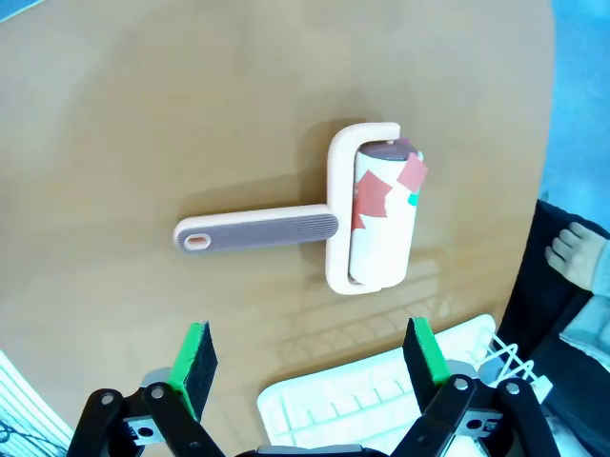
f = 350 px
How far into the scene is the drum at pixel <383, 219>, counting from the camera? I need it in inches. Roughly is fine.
about 9 inches
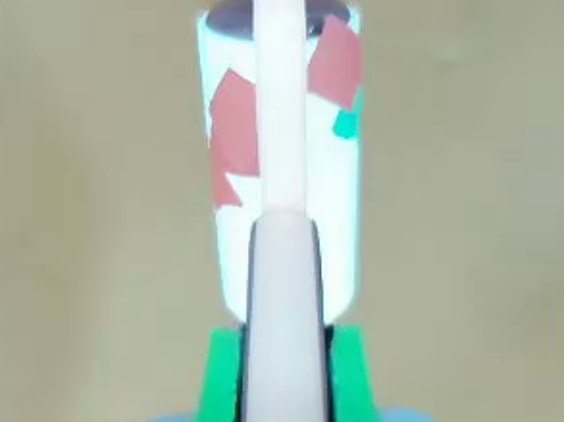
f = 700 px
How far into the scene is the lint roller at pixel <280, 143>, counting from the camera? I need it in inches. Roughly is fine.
about 6 inches
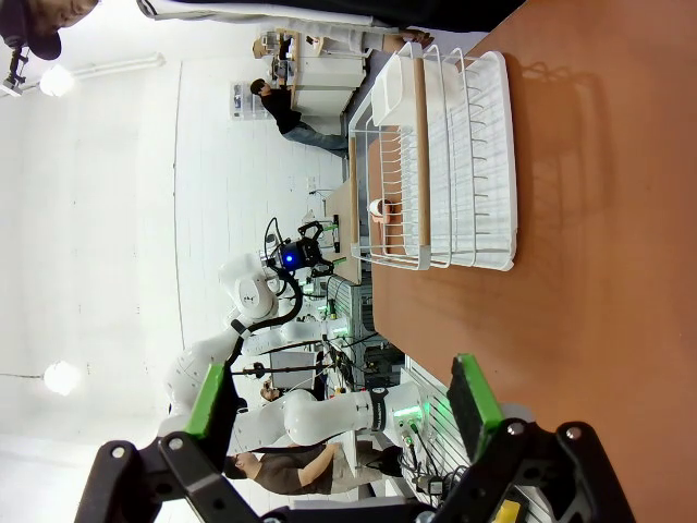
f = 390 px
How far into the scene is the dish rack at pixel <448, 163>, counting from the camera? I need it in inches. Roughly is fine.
about 27 inches
